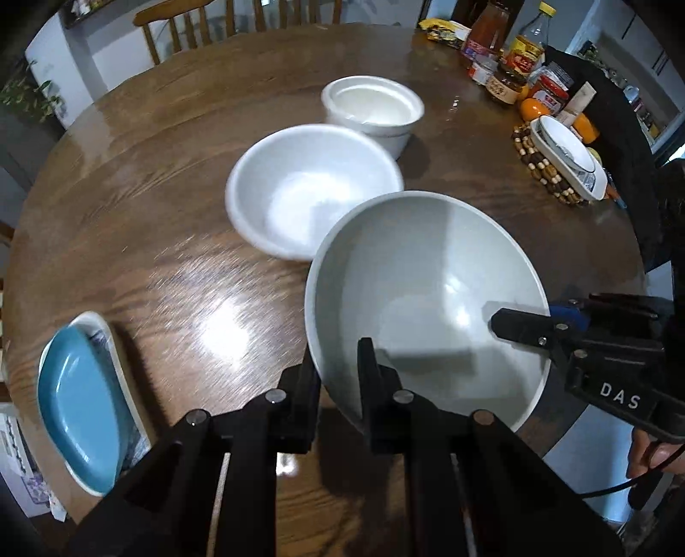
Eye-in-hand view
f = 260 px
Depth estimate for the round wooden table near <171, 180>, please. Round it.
0.20 meters
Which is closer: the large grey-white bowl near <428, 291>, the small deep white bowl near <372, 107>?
the large grey-white bowl
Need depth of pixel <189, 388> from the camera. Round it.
0.15 meters
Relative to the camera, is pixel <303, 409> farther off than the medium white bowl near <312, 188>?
no
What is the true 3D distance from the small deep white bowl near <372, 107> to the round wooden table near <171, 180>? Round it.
0.21 meters
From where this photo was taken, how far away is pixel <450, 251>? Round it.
0.15 meters
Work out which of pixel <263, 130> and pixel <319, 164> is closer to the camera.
pixel <319, 164>
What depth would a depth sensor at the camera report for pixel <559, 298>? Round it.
0.20 meters
